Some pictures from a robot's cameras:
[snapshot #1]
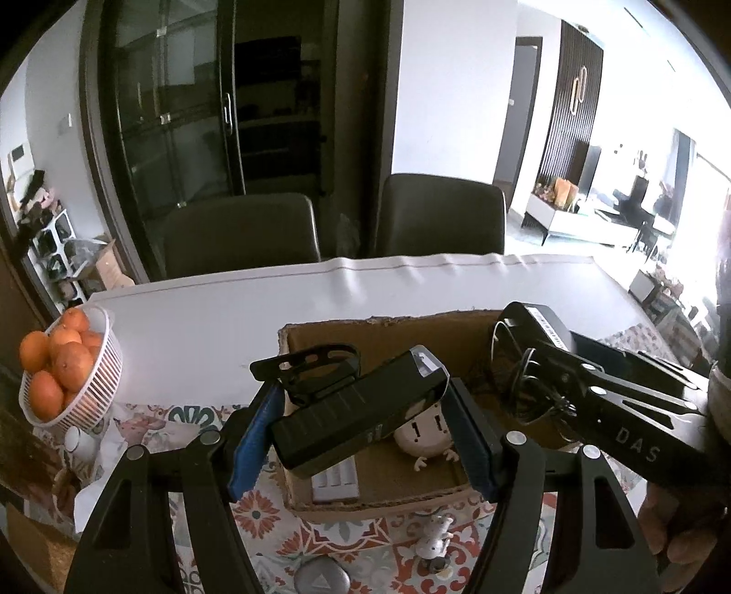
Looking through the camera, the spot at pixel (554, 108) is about 157.3 cm away.
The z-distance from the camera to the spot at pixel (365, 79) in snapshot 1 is 104.2 cm.
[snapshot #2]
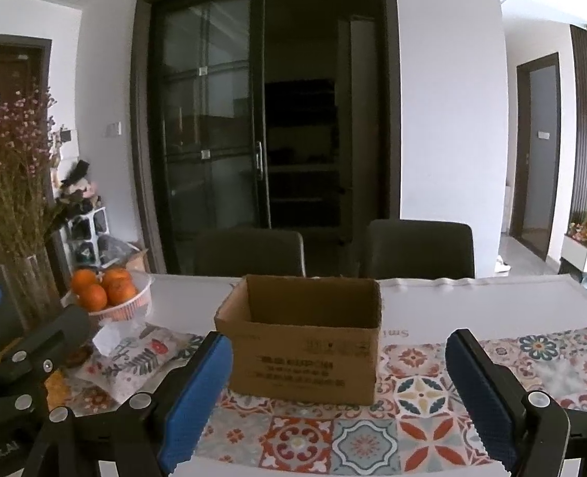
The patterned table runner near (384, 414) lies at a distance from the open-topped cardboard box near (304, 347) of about 16.3 cm.
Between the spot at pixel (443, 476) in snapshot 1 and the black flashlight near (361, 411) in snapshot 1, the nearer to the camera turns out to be the black flashlight near (361, 411) in snapshot 1.
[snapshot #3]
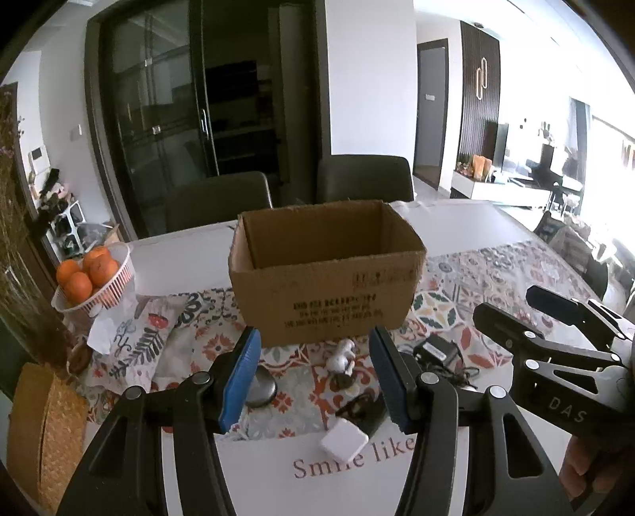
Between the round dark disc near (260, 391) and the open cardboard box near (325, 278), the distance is 16.1 cm.
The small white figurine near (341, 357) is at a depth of 30.6 cm.
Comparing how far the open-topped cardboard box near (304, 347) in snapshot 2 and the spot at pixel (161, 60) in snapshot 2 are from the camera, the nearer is the open-topped cardboard box near (304, 347) in snapshot 2.
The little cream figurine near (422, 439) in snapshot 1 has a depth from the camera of 26.8 cm.
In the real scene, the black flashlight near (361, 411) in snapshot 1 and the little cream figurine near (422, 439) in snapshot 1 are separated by 21.0 cm, point to point.
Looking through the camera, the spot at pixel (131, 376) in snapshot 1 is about 32.9 cm away.
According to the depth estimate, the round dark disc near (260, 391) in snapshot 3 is 26.9 cm from the camera.
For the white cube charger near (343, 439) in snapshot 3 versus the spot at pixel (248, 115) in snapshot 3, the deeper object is the spot at pixel (248, 115) in snapshot 3.
